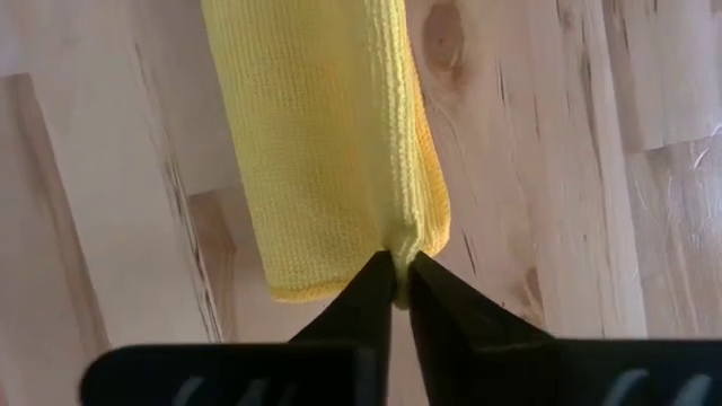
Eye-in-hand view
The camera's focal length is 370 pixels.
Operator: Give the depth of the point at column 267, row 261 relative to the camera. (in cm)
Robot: Approximately 13.1 cm.
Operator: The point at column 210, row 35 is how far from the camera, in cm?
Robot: Approximately 12.7 cm.
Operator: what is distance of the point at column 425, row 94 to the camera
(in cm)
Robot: Approximately 14.0 cm.
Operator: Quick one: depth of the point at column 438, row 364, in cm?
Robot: Approximately 7.3 cm.
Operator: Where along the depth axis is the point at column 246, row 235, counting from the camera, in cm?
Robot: Approximately 14.1 cm.
